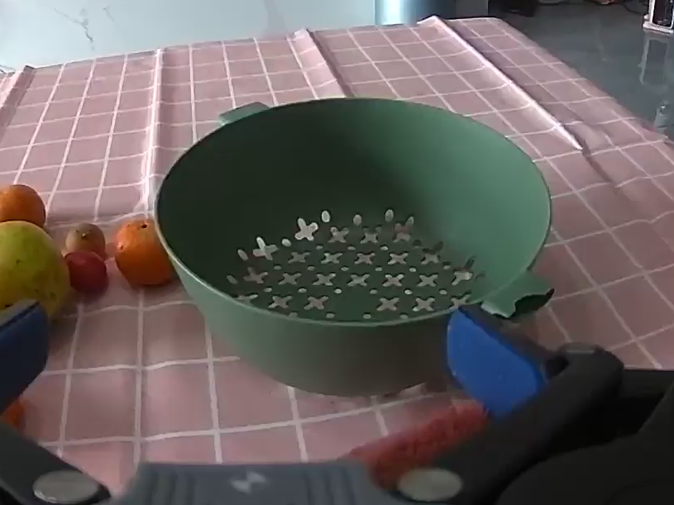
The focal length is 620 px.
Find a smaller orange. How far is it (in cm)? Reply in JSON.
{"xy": [142, 259], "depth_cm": 35.5}
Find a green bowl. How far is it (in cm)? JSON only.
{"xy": [326, 232], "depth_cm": 39.7}
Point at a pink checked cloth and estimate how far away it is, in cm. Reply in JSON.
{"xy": [662, 266], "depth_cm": 32.9}
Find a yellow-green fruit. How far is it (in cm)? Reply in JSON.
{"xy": [13, 262], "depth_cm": 30.9}
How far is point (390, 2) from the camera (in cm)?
173.6
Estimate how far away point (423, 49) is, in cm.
67.2
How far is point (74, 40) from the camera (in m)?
1.850
